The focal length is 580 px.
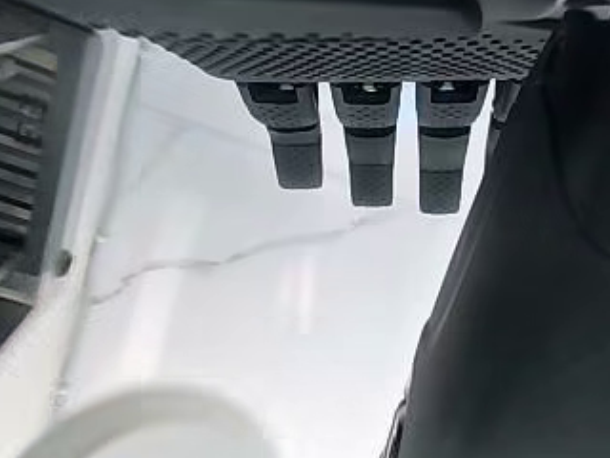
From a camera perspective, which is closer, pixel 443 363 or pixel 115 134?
pixel 443 363

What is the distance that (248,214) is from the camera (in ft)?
2.28

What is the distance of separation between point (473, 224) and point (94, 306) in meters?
0.73

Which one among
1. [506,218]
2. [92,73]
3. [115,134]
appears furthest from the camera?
[115,134]

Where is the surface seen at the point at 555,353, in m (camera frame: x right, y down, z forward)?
(0.031, 0.016, 0.069)

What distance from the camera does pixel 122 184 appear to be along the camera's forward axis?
68.0 cm

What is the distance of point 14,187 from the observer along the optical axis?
51.9 cm

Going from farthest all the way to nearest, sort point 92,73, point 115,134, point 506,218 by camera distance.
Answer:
1. point 115,134
2. point 92,73
3. point 506,218

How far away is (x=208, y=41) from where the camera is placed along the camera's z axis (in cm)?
8.8

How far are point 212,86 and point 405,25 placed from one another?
1.933ft

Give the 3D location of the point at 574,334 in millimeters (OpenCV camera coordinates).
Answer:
(33, 13, 67)

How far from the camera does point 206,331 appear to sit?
0.77 m

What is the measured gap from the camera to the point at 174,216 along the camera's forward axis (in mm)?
698

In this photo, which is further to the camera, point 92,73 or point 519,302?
point 92,73

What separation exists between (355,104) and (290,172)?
0.03m

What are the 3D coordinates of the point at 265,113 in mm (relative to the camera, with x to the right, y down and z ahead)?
(-9, -28, 142)

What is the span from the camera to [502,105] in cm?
13.8

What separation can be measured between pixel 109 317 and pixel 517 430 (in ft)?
2.40

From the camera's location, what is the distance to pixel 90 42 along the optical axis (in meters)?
0.47

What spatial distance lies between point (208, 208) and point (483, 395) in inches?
24.91

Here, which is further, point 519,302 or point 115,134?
point 115,134

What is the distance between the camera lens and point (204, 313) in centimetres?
75.5
